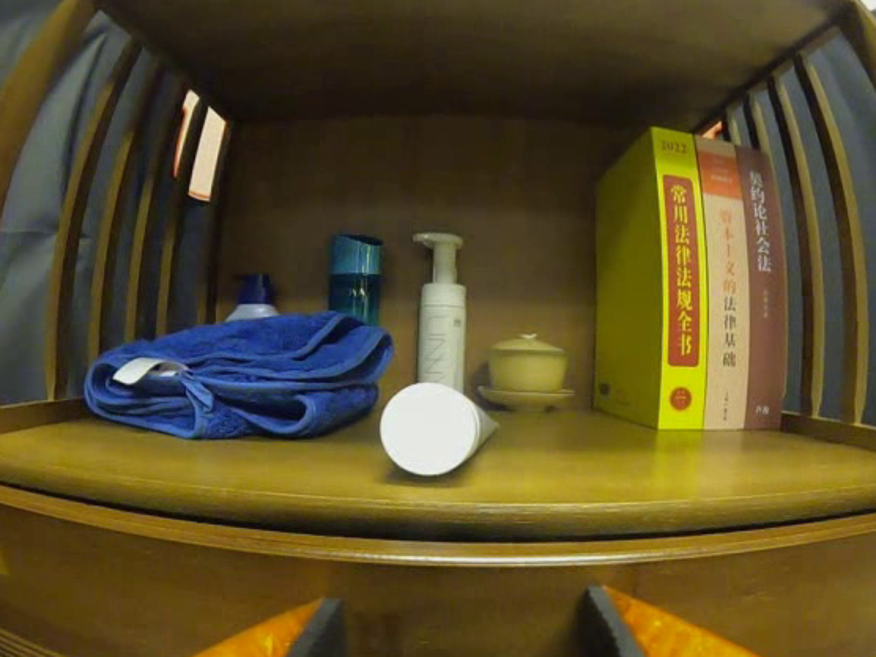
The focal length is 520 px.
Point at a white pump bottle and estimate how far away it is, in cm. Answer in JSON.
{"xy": [438, 339], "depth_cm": 48.0}
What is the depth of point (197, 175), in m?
0.463
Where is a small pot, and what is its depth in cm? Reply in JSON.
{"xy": [530, 363], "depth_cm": 46.2}
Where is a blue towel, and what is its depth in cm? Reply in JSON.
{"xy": [263, 374], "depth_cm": 28.4}
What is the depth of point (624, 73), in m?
0.397
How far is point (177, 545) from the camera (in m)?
0.152
